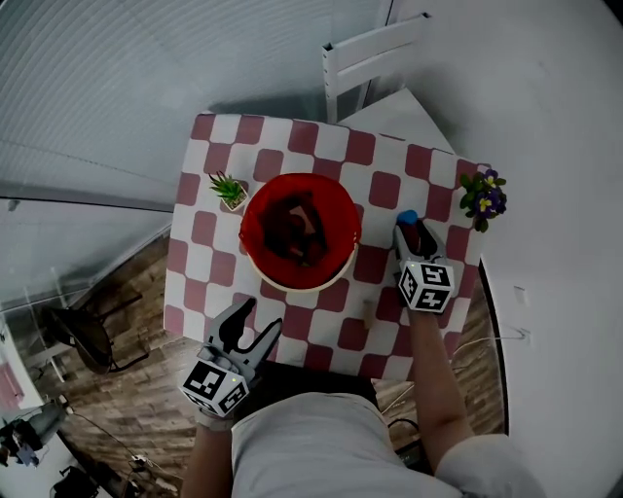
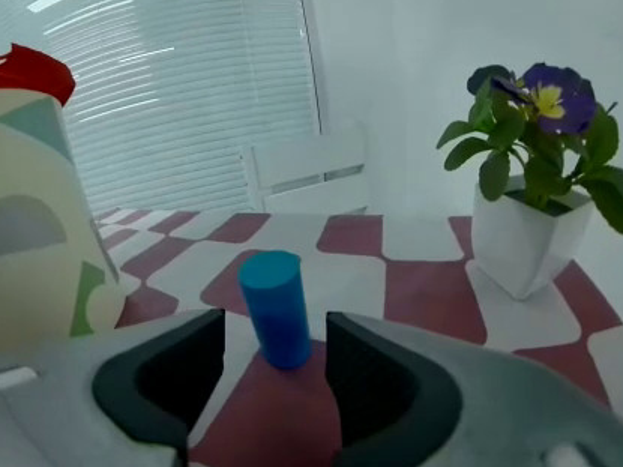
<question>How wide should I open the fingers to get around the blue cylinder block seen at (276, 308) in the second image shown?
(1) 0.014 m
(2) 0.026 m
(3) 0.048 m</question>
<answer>(2) 0.026 m</answer>
